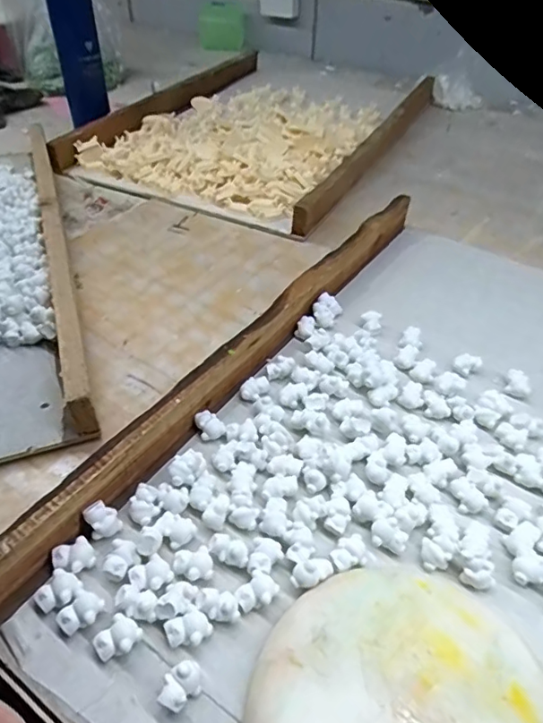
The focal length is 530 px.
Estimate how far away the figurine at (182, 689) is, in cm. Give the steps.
Opposite edges: (160, 704), (200, 668)
Actual span ≈ 2.9 cm
Span in the image = √((200 − 160)² + (704 − 668)²) = 54 px
Depth = focal length × actual span ÷ span in the image = 530 × 2.9 ÷ 54 = 28.5 cm
